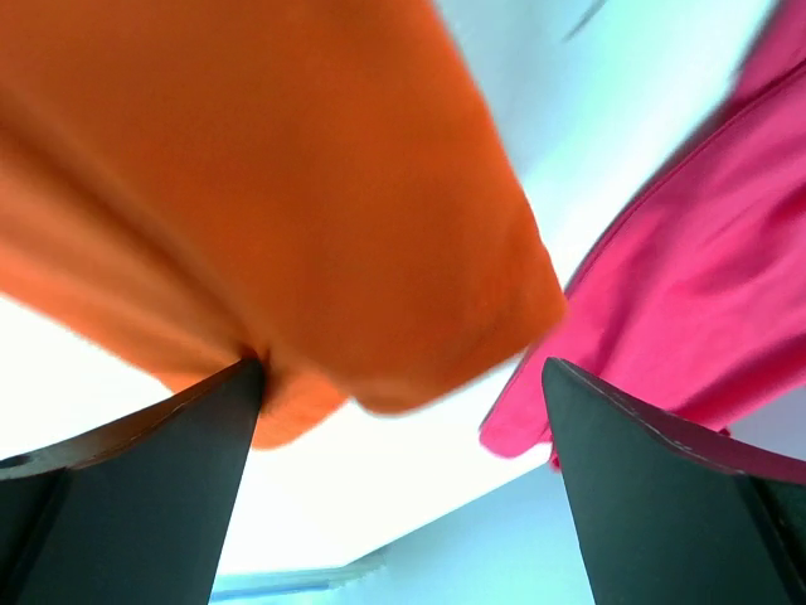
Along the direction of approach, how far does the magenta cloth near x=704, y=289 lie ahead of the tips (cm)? Around 4.7 cm.
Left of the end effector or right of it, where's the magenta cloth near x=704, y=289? Right.
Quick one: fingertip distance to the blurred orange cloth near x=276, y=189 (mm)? Around 64 mm.
